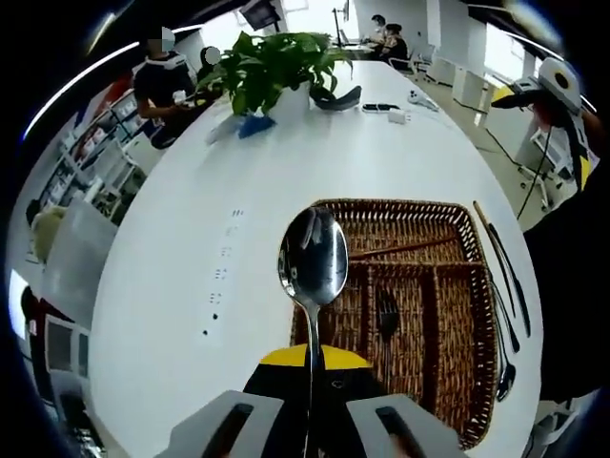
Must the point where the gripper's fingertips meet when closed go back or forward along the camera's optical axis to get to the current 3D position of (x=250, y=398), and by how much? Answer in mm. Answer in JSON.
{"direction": "back", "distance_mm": 71}

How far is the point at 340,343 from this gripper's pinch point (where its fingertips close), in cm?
13.3

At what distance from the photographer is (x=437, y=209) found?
0.872 ft

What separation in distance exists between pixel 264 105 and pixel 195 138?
1.460ft

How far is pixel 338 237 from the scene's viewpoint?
4.66 inches

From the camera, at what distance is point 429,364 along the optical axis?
0.19 metres

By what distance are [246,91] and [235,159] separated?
19.2 cm

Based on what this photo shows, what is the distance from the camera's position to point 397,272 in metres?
0.25

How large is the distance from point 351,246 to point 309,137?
336 mm

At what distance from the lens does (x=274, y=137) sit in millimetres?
492

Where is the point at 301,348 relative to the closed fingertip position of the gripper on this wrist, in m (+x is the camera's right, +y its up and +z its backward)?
(-0.006, -0.002, 0.027)

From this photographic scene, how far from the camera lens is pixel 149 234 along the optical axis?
407 millimetres

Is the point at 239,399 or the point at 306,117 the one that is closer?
the point at 239,399

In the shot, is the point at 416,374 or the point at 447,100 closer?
the point at 416,374

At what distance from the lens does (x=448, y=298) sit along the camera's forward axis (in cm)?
23.5

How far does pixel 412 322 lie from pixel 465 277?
0.11 m

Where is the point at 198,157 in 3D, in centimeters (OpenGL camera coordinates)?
(-39.3, 30.2, -53.4)

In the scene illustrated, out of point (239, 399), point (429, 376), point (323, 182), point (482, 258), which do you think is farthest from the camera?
point (323, 182)

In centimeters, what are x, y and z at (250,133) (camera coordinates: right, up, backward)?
(-20.6, 35.5, -52.1)

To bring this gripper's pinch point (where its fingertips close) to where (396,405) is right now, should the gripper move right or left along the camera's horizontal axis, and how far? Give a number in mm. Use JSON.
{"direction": "right", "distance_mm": 29}

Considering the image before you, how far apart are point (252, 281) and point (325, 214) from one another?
0.22 metres

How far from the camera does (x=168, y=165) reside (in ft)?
1.90

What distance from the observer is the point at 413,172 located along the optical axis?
14.16 inches

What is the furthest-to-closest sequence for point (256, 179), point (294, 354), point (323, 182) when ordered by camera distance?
point (256, 179), point (323, 182), point (294, 354)

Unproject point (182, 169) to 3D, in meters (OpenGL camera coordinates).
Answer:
(-0.452, 0.266, -0.526)

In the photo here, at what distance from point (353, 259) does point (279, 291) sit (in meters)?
0.12

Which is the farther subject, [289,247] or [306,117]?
[306,117]
